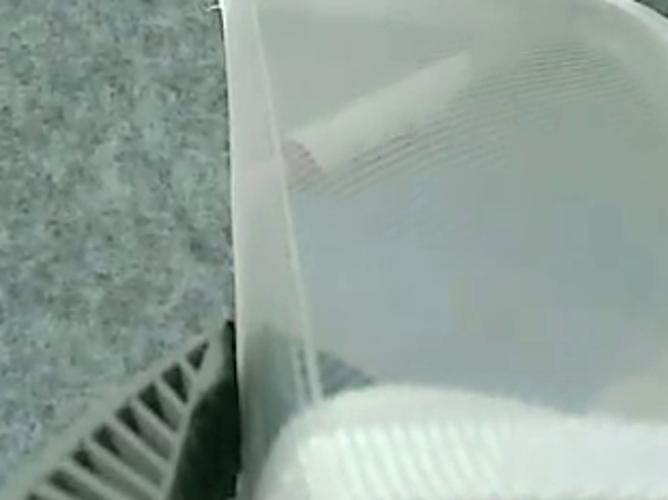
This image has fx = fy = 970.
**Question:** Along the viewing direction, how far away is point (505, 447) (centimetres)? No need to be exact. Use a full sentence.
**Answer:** Point (505, 447) sits 10 centimetres from the camera.

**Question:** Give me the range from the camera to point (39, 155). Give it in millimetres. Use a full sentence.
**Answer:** From where the picture was taken, point (39, 155) is about 274 millimetres away.

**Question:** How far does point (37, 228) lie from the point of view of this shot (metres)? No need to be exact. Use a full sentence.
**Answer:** Relative to the camera, point (37, 228) sits at a depth of 0.27 metres.

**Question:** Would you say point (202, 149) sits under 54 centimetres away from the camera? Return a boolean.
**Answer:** True

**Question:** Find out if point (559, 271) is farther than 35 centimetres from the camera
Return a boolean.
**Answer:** False

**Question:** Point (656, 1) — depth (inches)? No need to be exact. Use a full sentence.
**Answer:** From the lens, point (656, 1) is about 12 inches away.

